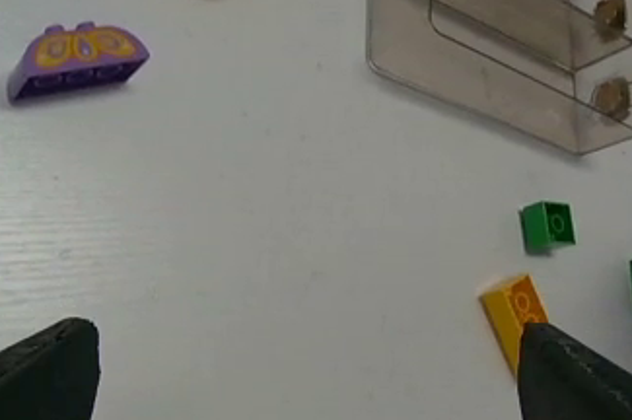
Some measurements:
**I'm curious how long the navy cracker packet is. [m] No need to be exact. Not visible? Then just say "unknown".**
unknown

